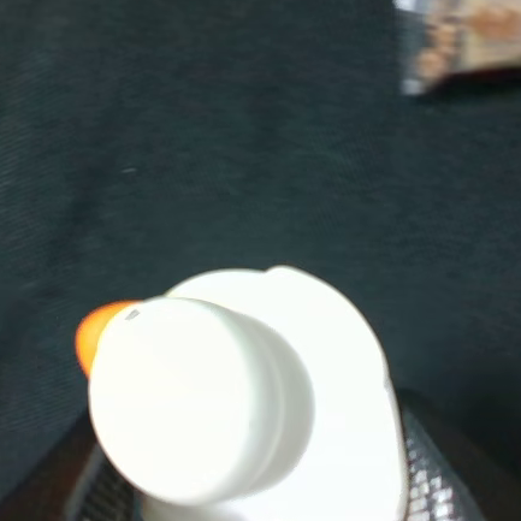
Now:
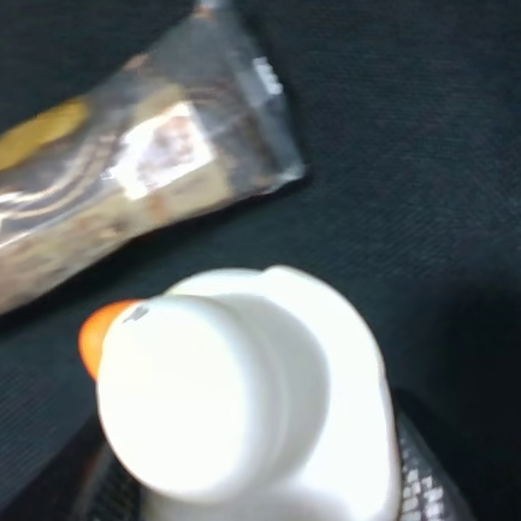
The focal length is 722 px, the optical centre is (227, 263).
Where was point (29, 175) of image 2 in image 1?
out of view
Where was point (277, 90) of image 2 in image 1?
out of view
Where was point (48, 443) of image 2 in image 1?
[479, 208]
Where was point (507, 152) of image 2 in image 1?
out of view
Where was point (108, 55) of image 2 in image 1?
out of view
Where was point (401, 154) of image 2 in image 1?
out of view
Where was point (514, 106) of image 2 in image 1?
out of view
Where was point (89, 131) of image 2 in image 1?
out of view
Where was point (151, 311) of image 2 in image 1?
moved
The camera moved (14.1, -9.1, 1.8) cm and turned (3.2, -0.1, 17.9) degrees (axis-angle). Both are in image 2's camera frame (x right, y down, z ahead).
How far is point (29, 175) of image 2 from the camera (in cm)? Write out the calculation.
Match in image 1: out of view, so can't triangulate
Estimated depth ≈ 20.0 cm
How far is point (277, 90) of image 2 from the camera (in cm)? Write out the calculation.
Match in image 1: out of view, so can't triangulate
Estimated depth ≈ 21.2 cm
